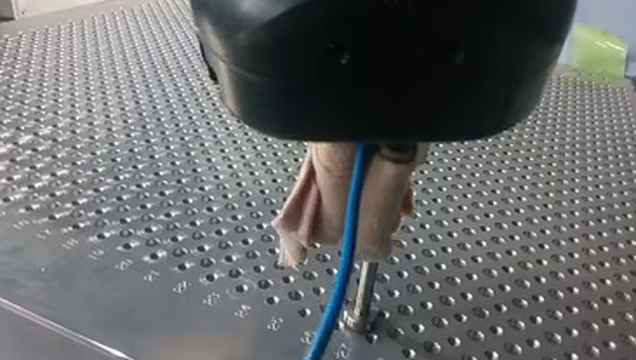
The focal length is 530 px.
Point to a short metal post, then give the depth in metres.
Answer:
(364, 291), 0.274 metres

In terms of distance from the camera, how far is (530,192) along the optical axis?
1.417 feet

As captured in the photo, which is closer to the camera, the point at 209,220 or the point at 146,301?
the point at 146,301

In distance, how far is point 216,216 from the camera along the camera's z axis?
363 millimetres

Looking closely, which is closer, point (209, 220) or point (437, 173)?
point (209, 220)

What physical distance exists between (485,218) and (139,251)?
0.24m

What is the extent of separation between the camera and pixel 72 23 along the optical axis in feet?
2.38

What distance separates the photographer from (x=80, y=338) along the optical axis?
0.857 ft

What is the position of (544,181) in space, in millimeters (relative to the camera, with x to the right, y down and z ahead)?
(194, 2, 451)

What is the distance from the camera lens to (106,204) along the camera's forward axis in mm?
363

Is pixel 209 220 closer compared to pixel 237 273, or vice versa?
pixel 237 273

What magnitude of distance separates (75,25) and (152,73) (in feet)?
0.69

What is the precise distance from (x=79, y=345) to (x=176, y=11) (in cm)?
68.1

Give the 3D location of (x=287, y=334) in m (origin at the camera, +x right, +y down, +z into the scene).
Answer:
(-0.016, 0.081, 0.276)

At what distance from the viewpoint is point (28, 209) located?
0.35 meters

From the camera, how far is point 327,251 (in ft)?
1.11

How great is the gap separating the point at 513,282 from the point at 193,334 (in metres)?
0.20

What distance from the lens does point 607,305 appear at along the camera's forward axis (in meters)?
0.32
